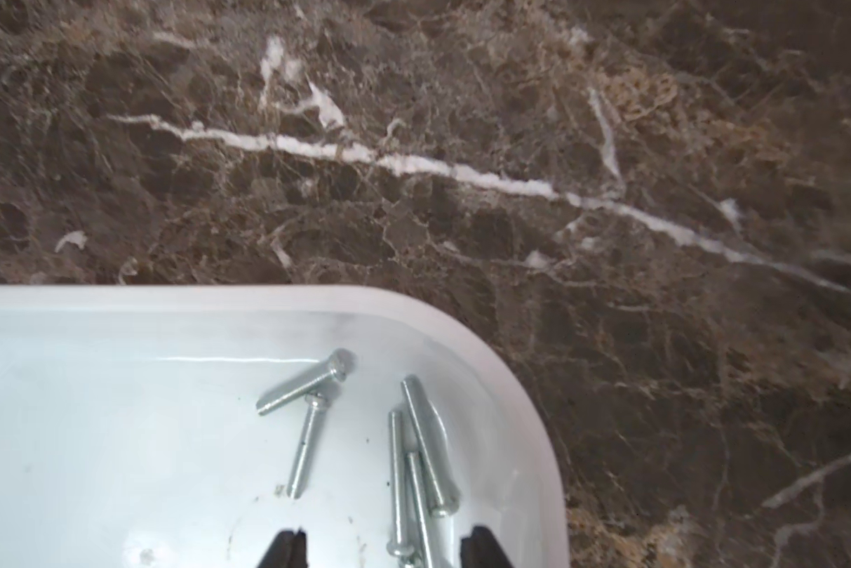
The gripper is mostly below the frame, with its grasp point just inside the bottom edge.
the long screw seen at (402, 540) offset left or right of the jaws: 0.008 metres to the right
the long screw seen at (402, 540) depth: 0.160 metres
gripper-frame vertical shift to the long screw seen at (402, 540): 0.054 metres down
